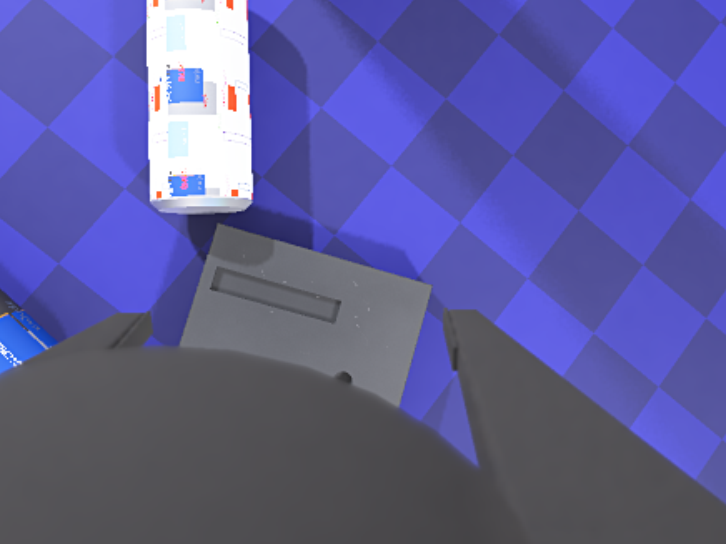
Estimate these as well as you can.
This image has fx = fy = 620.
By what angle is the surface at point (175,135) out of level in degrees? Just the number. 20
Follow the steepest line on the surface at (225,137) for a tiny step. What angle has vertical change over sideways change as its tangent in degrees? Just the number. 37
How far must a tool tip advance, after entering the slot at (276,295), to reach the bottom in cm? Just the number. 0.3
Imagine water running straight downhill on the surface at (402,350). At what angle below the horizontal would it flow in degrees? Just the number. 0
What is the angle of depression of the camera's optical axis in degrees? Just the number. 85
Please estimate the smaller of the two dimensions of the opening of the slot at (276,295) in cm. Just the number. 1.3
